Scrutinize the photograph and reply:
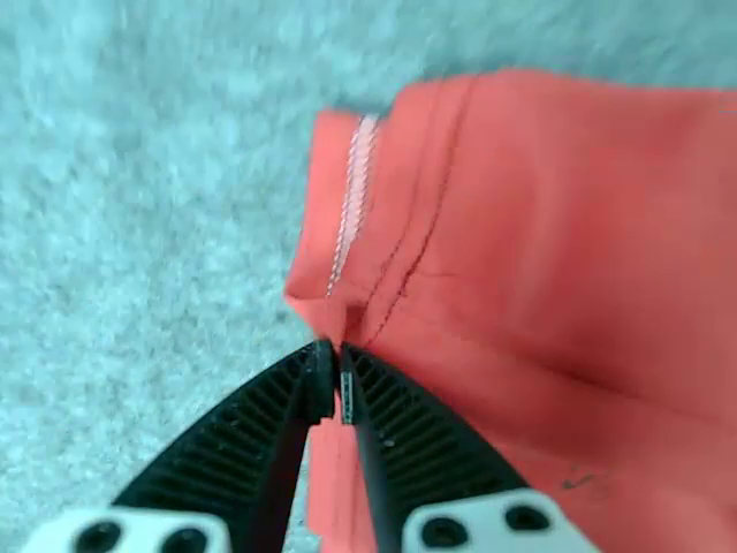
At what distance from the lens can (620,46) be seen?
13.5 cm

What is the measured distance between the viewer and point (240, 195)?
145 mm

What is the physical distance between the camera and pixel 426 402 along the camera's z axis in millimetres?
105

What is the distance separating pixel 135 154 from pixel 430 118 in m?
0.079

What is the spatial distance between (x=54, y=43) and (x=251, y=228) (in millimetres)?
67

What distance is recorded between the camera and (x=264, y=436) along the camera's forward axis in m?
0.097

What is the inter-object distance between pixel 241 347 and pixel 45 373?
61 millimetres

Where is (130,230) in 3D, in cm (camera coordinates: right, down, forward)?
(-6.3, -1.1, 14.8)

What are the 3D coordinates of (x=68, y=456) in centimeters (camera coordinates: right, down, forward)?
(-9.4, 6.1, 17.2)

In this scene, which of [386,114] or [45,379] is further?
[45,379]

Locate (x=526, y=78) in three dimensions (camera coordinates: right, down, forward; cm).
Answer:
(4.3, -4.9, 13.3)

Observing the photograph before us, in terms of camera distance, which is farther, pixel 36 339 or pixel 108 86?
pixel 36 339

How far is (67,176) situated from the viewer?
143 mm

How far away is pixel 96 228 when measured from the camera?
148 millimetres

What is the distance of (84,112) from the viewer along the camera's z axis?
0.138 m

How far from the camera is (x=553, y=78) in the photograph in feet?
0.438

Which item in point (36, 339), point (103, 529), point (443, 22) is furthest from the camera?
point (36, 339)

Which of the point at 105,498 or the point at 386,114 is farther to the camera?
the point at 105,498

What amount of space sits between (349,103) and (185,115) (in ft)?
0.142

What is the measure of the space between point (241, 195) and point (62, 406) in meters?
0.090

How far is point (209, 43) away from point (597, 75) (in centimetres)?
10.0

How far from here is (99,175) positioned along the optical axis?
0.143m

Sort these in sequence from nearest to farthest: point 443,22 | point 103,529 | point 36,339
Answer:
point 103,529
point 443,22
point 36,339
